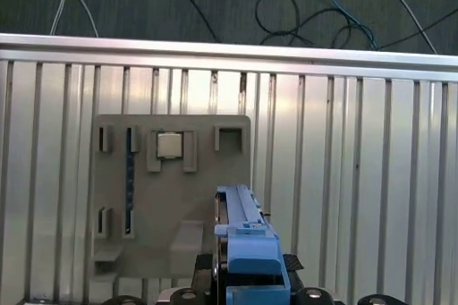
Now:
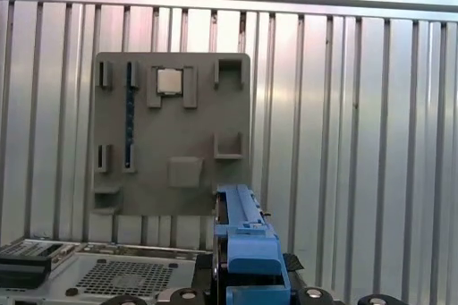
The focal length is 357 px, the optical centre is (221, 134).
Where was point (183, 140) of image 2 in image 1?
[184, 204]
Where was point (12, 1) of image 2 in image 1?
[11, 61]
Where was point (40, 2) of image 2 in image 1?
[39, 62]
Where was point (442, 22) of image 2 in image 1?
[443, 82]
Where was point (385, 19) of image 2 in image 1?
[386, 79]
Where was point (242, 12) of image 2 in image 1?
[243, 72]
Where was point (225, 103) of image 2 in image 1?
[226, 166]
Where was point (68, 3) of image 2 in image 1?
[67, 63]
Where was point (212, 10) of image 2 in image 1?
[212, 70]
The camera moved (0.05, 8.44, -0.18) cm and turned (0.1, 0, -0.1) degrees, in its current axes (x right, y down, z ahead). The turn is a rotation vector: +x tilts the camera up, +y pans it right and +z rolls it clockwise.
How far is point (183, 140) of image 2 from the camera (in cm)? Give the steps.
In image 1: (184, 204)
Lens distortion: small
Without the rotation = (184, 204) rotated by (-0.1, 0, 0.1) degrees = (184, 205)
Shift in y = 205 - 140 = 65 px
Pixels from centre = 205 - 134 = 71 px
Depth = (focal length × move down - pixels from centre × move ahead) / shift = (357 × 8.44 - 71 × (-0.18)) / 65 = (3013.08 - (-12.78)) / 65 = 3025.86 / 65 = 46.6 cm
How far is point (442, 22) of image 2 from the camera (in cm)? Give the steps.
In image 1: (443, 82)
Lens distortion: small
Without the rotation = (443, 82) rotated by (-0.1, 0, 0.1) degrees = (443, 83)
Shift in y = 83 - 22 = 61 px
Pixels from centre = 83 - 134 = -51 px
Depth = (focal length × move down - pixels from centre × move ahead) / shift = (357 × 8.44 - (-51) × (-0.18)) / 61 = (3013.08 - 9.18) / 61 = 3003.9 / 61 = 49.2 cm
